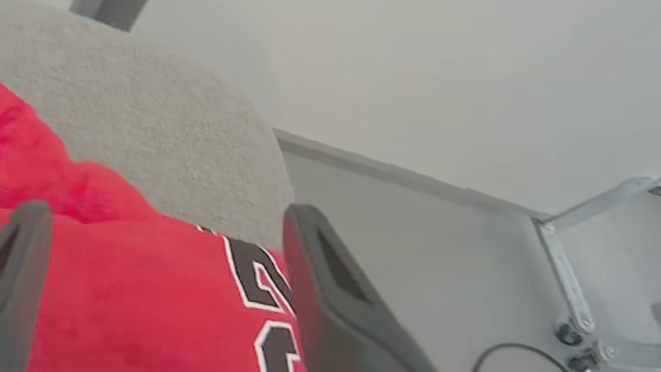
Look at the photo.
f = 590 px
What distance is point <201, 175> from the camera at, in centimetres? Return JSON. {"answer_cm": 31.6}
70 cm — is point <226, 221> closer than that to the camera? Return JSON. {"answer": true}
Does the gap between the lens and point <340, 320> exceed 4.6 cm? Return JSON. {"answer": true}
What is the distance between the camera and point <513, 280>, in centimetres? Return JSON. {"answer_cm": 124.4}
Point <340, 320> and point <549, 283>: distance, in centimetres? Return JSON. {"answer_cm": 130.5}
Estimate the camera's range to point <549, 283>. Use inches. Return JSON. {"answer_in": 51.7}
